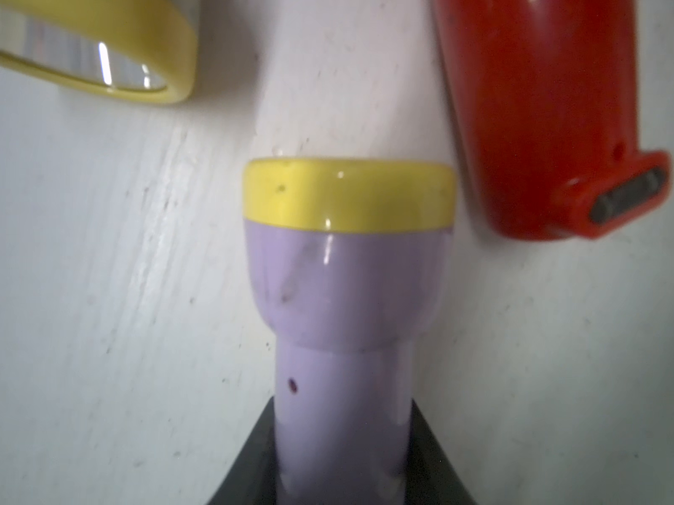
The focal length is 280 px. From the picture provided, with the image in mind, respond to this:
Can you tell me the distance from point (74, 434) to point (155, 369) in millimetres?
33

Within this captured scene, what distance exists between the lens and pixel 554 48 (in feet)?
0.189

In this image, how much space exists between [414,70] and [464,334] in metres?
0.086

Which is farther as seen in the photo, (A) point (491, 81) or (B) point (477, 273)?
(B) point (477, 273)

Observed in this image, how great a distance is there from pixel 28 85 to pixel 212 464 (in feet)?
0.391

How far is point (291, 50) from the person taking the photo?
78 millimetres

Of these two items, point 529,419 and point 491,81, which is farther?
point 529,419

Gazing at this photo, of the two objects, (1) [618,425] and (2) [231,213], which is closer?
(2) [231,213]

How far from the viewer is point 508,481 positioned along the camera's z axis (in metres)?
0.126

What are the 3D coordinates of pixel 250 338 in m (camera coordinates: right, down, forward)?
(-0.028, 0.027, 0.094)

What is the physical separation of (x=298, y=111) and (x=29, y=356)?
105 mm

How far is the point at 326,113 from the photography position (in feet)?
0.272

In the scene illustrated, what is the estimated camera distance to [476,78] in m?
0.069

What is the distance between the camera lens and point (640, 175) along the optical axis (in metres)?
0.063

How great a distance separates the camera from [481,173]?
79mm

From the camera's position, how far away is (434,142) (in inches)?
3.52

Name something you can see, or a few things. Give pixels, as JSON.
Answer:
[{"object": "lilac flashlight", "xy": [345, 280]}]

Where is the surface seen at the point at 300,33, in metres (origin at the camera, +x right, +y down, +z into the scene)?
(-0.010, -0.056, 0.077)
